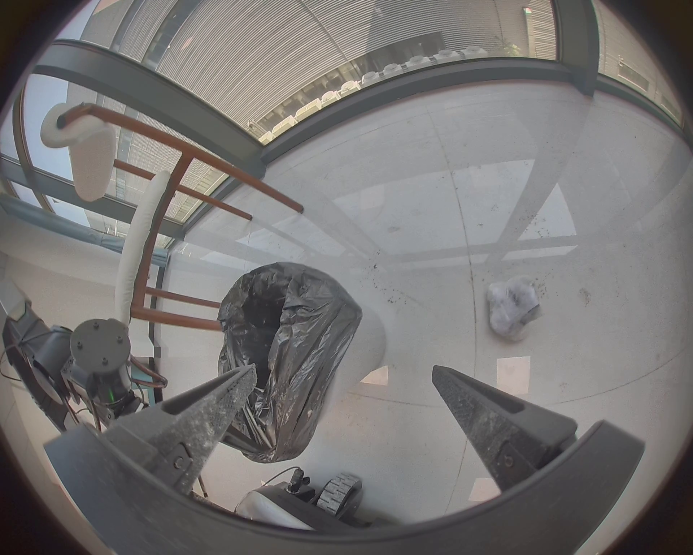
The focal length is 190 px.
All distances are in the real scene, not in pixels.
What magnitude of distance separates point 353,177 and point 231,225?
753mm

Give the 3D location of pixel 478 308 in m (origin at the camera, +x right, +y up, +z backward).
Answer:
(0.261, -0.059, -0.316)

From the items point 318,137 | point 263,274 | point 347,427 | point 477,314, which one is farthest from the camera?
point 318,137

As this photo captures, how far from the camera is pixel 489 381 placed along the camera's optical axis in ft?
0.901

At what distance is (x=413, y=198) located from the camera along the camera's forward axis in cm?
42.8

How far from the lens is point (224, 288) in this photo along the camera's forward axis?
817 mm

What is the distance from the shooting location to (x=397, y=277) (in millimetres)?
413

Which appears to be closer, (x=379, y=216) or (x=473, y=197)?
(x=473, y=197)

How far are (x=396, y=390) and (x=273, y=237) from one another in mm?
642

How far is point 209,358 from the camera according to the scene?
813 millimetres

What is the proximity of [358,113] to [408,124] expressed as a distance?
0.243m

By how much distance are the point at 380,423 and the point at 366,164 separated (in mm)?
701

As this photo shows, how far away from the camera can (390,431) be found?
34.3 cm

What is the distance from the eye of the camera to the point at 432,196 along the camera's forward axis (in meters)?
0.402

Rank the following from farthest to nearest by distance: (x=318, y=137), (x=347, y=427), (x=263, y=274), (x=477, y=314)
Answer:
1. (x=318, y=137)
2. (x=347, y=427)
3. (x=477, y=314)
4. (x=263, y=274)

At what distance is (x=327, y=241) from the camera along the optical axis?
537mm

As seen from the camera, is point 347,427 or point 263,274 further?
point 347,427

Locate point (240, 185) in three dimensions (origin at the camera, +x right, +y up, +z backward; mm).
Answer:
(-636, 566, -980)

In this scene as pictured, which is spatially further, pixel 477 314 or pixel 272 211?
pixel 272 211

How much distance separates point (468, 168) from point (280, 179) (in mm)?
728

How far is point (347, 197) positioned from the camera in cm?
53.3

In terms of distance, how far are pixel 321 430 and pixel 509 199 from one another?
0.735 metres

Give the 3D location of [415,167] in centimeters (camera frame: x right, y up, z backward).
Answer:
(18.8, 29.5, -43.8)
